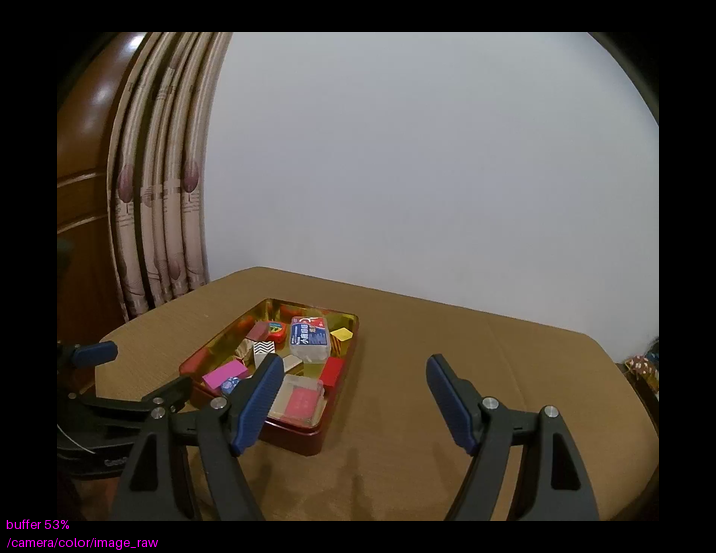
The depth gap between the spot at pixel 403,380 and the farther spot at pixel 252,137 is 0.271 m.
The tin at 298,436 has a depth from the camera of 0.176 m.
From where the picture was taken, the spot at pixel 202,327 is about 0.356 m away.
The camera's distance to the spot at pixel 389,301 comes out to 0.571 m.
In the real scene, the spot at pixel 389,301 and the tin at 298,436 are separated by 0.431 m, point to point.
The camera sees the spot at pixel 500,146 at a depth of 0.403 m.
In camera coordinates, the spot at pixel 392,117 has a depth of 0.459 m.
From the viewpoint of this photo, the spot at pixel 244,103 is 0.542 m away.
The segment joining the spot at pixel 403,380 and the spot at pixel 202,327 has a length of 0.357 m.
